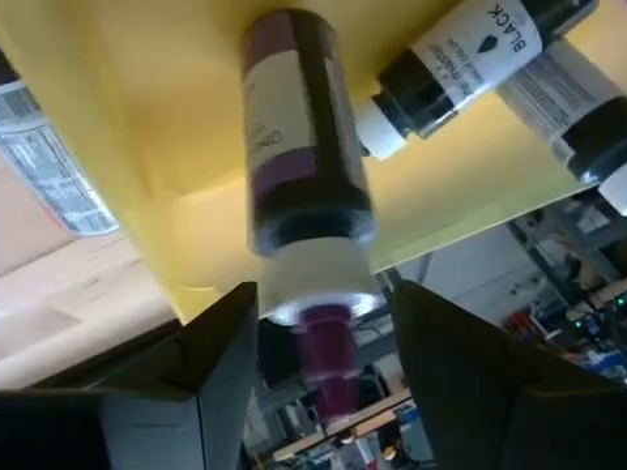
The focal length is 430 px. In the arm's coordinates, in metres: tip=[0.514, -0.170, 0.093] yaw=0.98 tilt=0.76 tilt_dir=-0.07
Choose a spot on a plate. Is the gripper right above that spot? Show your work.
Plate: pixel (141, 105)
Where the gripper would land: (211, 82)
Offset right in the picture ≈ -0.026 m
Offset up in the picture ≈ -0.001 m
Picture right, in the arm's axes = (cos(yaw), sin(yaw)) = (cos(0.98), sin(0.98)) = (0.557, 0.830)
Picture up, in the arm's axes = (-sin(yaw), cos(yaw)) = (-0.830, 0.557)
Move = offset right * picture right + offset up * picture up = -0.026 * (0.557, 0.830) + (-0.001) * (-0.830, 0.557) = (-0.014, -0.022) m
Goal = tip + move = (0.514, -0.170) + (-0.014, -0.022) = (0.500, -0.192) m
Length of the move = sqrt((-0.014)^2 + (-0.022)^2) = 0.026 m
Lined up (within 0.02 m)? 0.026 >= 0.02, so no
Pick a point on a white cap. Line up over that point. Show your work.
White cap: pixel (320, 276)
Where the gripper would land: (211, 82)
Offset right in the picture ≈ -0.003 m
Offset up in the picture ≈ 0.011 m (as if seen from straight overhead; perspective puts the point's pixel below the landing spot)
Picture right, in the arm's axes = (cos(yaw), sin(yaw)) = (cos(0.98), sin(0.98)) = (0.557, 0.830)
Picture up, in the arm's axes = (-sin(yaw), cos(yaw)) = (-0.830, 0.557)
Move = offset right * picture right + offset up * picture up = -0.003 * (0.557, 0.830) + 0.011 * (-0.830, 0.557) = (-0.011, 0.004) m
Goal = tip + move = (0.514, -0.170) + (-0.011, 0.004) = (0.503, -0.166) m
Length of the move = sqrt((-0.011)^2 + 0.004^2) = 0.012 m
Lined up to begin with (within 0.02 m)? 0.012 < 0.02, so yes
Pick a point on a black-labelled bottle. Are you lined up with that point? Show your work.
Black-labelled bottle: pixel (466, 59)
Where the gripper would land: (211, 82)
Offset right in the picture ≈ 0.090 m
Offset up in the picture ≈ 0.004 m
Picture right, in the arm's axes = (cos(yaw), sin(yaw)) = (cos(0.98), sin(0.98)) = (0.557, 0.830)
Picture up, in the arm's axes = (-sin(yaw), cos(yaw)) = (-0.830, 0.557)
Move = offset right * picture right + offset up * picture up = 0.090 * (0.557, 0.830) + 0.004 * (-0.830, 0.557) = (0.047, 0.077) m
Goal = tip + move = (0.514, -0.170) + (0.047, 0.077) = (0.561, -0.093) m
Length of the move = sqrt(0.047^2 + 0.077^2) = 0.090 m
Lined up (within 0.02 m)? 0.090 >= 0.02, so no
